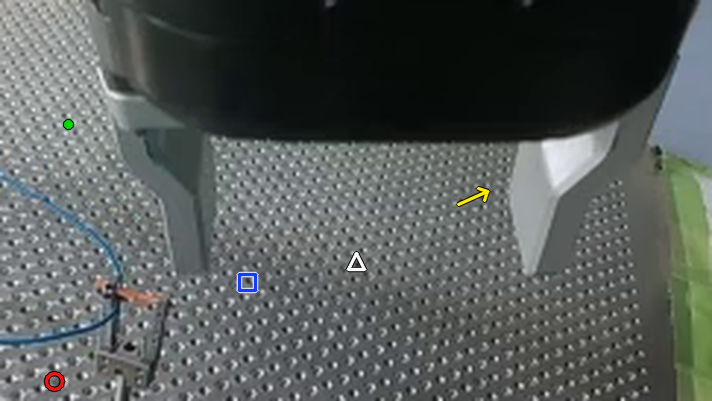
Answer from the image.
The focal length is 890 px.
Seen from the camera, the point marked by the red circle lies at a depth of 58cm.
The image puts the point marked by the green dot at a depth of 80cm.
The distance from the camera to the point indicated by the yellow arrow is 89cm.
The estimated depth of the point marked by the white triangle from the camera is 75cm.
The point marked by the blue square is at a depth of 70cm.
